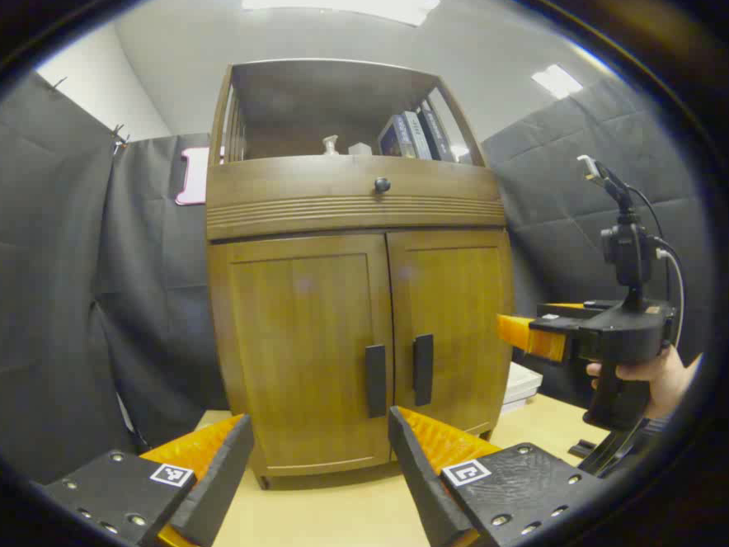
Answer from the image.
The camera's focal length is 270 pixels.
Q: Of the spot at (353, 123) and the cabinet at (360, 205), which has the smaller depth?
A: Should be the cabinet at (360, 205).
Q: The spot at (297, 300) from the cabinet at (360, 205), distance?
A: That's roughly 9.8 in.
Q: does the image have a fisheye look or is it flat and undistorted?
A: fisheye, with dark rounded edges
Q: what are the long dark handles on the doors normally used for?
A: they're for pulling the doors open and pushing them shut.
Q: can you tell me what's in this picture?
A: a brown wooden cabinet with closed doors and some books on its open shelf stands on a light surface, with black and orange grippers in front and a hand holding one on the right.
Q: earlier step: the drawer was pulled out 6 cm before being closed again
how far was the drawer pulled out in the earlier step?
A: 6 cm
